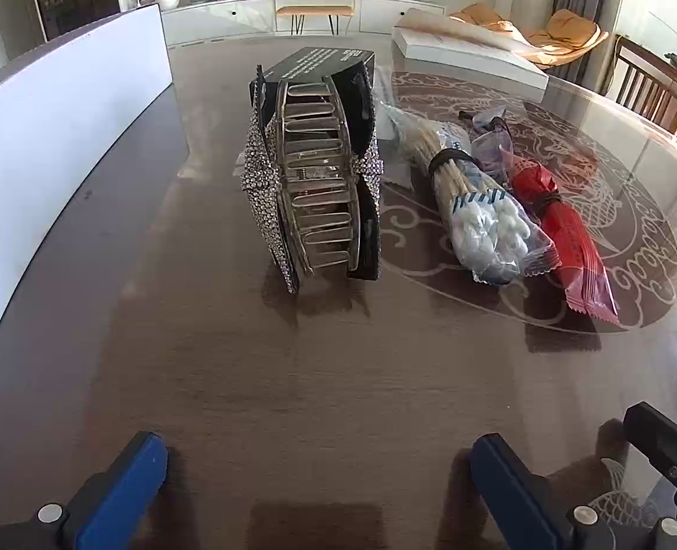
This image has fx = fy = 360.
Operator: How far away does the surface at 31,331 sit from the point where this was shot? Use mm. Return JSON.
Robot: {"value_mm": 128}
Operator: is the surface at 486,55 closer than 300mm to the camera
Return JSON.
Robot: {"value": false}
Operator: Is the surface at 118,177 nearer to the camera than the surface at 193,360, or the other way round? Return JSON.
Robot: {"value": "surface at 193,360"}
